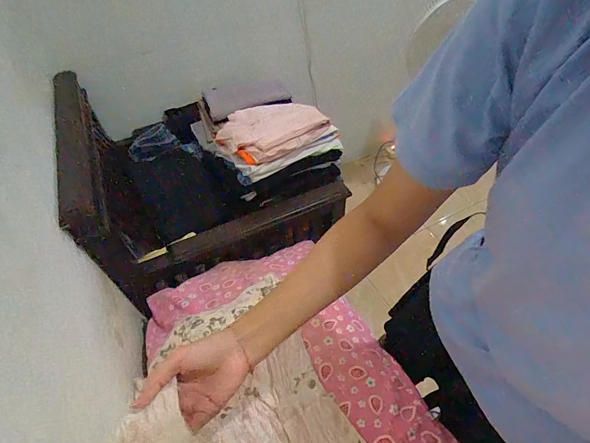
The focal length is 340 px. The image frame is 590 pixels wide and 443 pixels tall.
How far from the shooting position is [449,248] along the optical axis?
586 mm

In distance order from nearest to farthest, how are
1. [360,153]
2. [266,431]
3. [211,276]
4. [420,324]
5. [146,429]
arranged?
[146,429]
[266,431]
[420,324]
[211,276]
[360,153]

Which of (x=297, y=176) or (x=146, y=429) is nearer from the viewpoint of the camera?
(x=146, y=429)

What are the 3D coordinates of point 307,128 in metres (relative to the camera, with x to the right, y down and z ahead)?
(0.033, -0.254, 0.921)

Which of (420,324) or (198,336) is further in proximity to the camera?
(420,324)

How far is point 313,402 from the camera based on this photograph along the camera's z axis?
1.791 ft

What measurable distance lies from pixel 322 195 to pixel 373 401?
622 mm

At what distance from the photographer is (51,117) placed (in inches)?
29.29

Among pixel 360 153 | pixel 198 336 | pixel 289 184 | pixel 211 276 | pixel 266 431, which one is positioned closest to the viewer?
pixel 266 431

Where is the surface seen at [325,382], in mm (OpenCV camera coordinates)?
(53, 278, 581)

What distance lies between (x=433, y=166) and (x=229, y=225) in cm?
72.1

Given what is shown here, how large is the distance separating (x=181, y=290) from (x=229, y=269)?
0.127 metres

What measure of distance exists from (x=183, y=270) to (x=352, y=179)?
1238 millimetres

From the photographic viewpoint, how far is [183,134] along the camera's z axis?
1.311 meters

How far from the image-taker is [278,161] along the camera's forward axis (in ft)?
2.970

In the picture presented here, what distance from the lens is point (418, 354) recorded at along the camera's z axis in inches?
28.42

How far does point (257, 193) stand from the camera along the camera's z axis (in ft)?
3.084

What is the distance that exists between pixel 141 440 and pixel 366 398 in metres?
0.392

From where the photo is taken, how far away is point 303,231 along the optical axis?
109.1 cm

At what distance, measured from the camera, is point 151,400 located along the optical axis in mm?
313

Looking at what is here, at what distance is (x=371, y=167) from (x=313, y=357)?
4.940 feet

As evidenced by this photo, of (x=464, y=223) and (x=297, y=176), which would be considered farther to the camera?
(x=297, y=176)

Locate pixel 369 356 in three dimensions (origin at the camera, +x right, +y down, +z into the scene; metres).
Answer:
(0.145, 0.261, 0.650)
